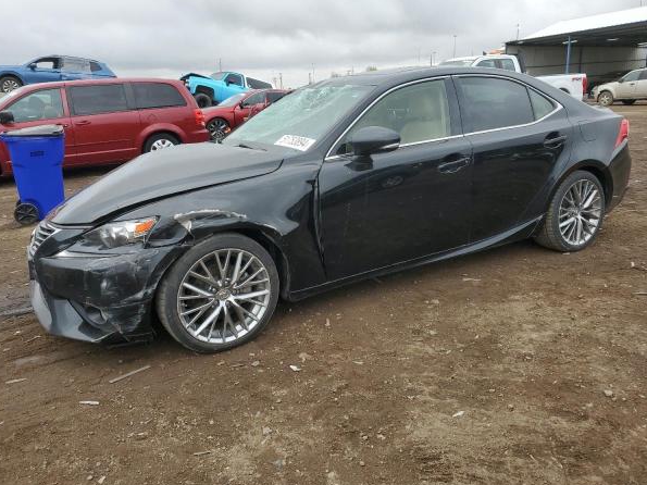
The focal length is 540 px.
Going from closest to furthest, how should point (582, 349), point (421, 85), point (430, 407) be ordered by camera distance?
point (430, 407), point (582, 349), point (421, 85)

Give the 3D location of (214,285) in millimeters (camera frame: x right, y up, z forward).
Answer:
(-620, -245, 3070)

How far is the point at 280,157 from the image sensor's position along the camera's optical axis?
3371 millimetres

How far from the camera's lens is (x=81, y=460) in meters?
2.30

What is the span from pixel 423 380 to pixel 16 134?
540 centimetres

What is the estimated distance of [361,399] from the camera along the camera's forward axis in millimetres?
2657

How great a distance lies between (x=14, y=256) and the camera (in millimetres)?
5203

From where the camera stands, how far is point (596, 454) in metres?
2.24

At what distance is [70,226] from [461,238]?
260cm

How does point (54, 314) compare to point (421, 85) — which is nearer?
point (54, 314)

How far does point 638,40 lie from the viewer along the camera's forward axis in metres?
38.6

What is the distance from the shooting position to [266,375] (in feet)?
9.55

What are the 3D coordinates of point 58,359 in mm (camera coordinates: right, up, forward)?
(-1560, -687, 3160)

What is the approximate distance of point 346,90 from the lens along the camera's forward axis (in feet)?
12.6

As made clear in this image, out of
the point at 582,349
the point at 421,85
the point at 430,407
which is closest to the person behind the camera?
the point at 430,407

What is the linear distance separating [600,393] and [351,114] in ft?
6.99

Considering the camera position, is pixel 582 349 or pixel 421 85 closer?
pixel 582 349

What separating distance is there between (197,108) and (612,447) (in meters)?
9.06

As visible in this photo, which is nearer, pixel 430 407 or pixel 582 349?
pixel 430 407

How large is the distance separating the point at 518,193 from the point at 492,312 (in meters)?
1.06

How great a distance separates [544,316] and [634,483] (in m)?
1.47

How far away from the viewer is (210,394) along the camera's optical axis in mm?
2752

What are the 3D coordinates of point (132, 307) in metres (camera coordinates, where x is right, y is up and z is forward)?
(-1.02, -0.35, 2.88)
